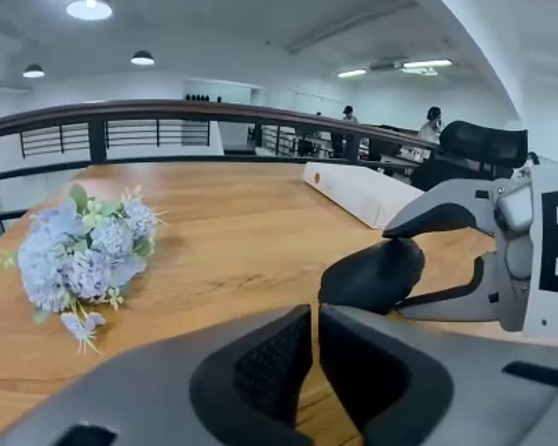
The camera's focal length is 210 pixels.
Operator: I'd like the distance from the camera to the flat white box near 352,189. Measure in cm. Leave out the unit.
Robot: 43.0
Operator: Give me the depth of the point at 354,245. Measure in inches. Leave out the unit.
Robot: 12.7
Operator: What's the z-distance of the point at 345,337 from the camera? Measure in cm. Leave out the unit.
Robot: 8.6
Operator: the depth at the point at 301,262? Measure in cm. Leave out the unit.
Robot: 27.8
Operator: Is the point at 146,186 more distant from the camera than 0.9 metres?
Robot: No.
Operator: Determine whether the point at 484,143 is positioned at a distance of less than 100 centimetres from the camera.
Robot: Yes.
